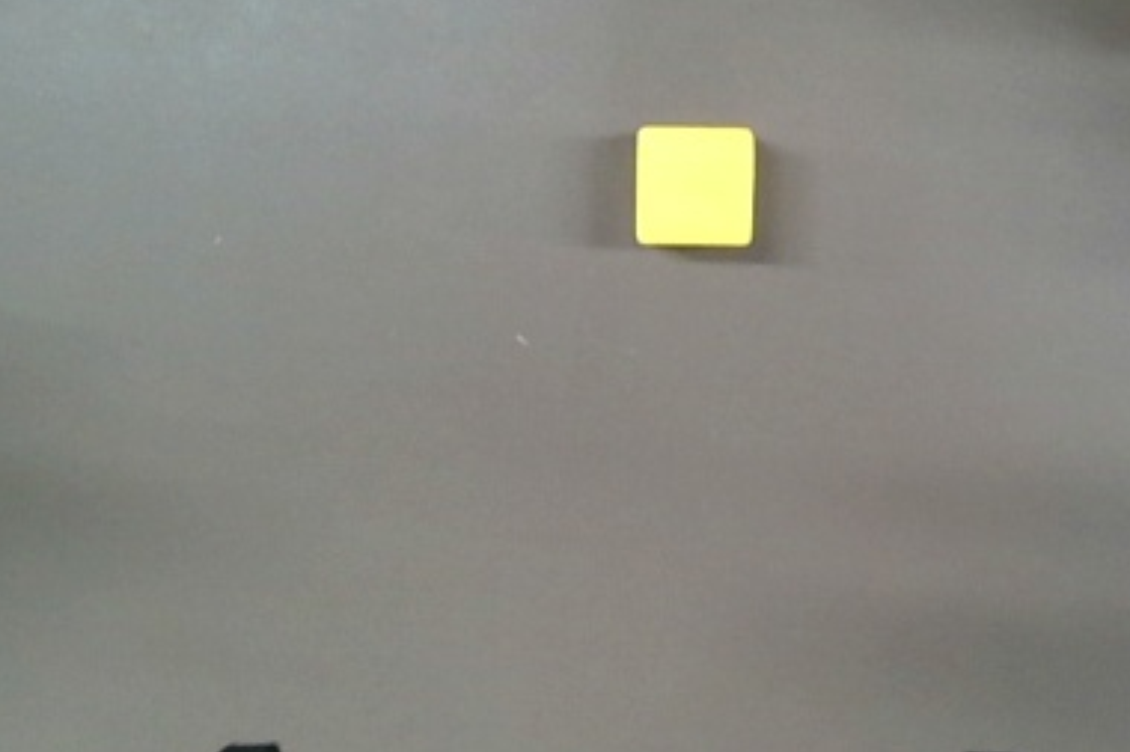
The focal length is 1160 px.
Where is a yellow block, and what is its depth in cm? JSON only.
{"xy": [691, 167], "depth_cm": 49.0}
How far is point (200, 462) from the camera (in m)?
0.555
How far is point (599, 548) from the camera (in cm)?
56.2
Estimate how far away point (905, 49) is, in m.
0.527
